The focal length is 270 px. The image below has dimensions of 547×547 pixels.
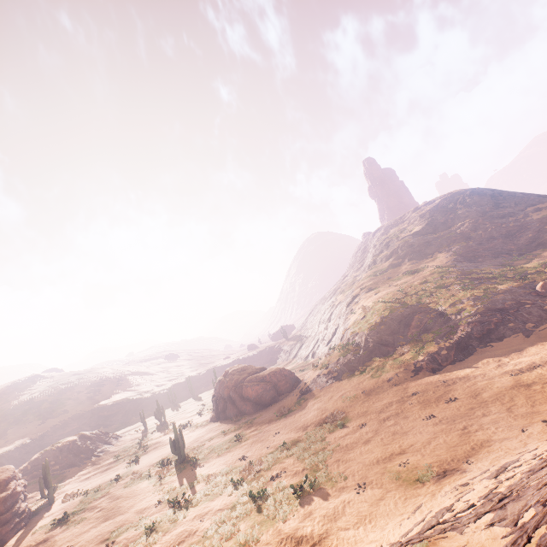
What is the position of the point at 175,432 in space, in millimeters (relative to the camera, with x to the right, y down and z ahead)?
(-7978, 12925, 22297)

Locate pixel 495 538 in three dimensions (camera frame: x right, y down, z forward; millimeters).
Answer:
(3719, 4435, 4586)

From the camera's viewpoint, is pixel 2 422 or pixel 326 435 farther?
pixel 2 422

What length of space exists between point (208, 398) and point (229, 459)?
35957mm

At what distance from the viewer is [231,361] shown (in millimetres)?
74812

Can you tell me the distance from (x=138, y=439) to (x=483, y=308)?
44.2m

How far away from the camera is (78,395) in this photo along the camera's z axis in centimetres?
6656

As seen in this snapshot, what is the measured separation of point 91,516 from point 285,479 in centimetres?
1410

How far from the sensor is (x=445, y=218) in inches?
2205

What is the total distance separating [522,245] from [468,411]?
37.4 metres

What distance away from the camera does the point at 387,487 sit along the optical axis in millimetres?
10727

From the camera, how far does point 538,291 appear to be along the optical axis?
81.4 feet

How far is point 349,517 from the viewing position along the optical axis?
9.92m

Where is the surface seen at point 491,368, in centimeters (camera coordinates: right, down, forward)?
(1461, 638, 1830)

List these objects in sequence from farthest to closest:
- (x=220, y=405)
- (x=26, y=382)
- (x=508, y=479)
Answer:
(x=26, y=382) → (x=220, y=405) → (x=508, y=479)

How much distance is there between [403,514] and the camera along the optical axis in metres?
8.98

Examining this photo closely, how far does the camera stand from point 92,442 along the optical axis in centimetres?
3609

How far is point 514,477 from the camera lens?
7.39 metres

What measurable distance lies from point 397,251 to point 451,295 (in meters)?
26.9

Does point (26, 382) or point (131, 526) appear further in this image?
point (26, 382)

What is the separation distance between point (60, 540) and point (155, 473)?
19.1 ft

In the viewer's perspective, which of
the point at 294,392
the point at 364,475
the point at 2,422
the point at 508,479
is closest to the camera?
the point at 508,479

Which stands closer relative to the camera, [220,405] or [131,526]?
[131,526]
